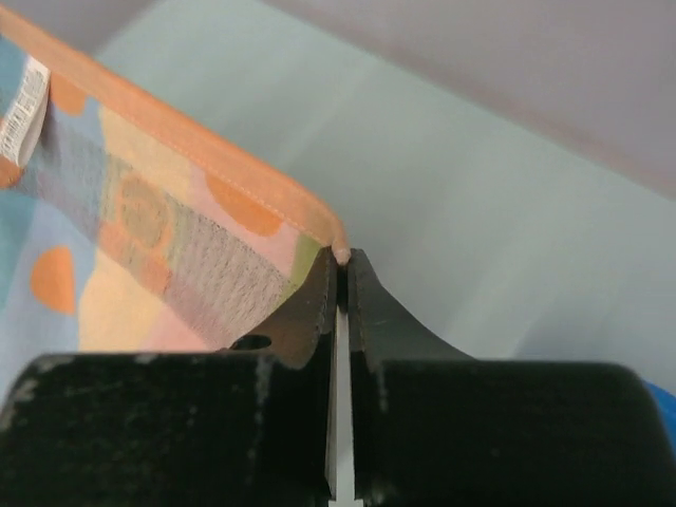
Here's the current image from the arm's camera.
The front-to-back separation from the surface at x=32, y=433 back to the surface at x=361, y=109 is 477 millimetres.
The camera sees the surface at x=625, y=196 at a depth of 426 millimetres.
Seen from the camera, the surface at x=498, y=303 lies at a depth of 425 millimetres.
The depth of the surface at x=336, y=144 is 502 millimetres.
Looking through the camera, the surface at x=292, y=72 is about 550 millimetres away.
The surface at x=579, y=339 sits 408 millimetres from the camera.
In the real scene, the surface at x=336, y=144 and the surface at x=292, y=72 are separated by 135 millimetres, point to point.
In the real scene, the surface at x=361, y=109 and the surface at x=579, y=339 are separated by 360 millimetres, point to point.
